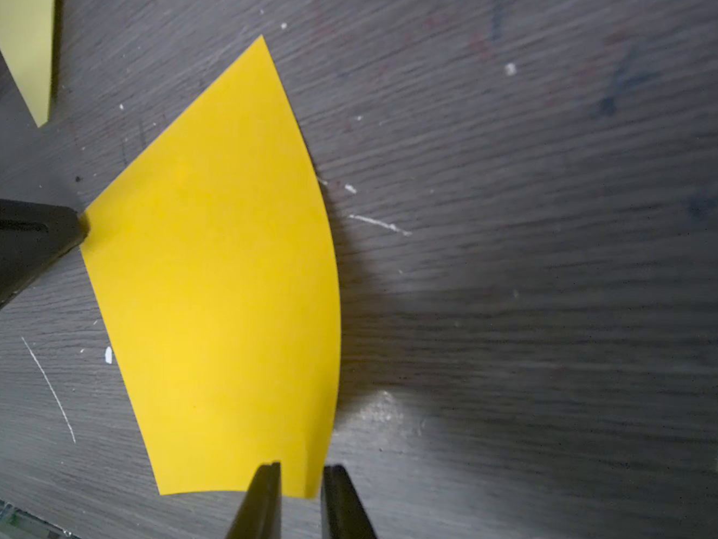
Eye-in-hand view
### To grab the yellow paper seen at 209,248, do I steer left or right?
Left

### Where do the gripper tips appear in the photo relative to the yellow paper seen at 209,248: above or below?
Below

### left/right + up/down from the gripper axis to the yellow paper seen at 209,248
1.7 inches to the left / 1.2 inches up

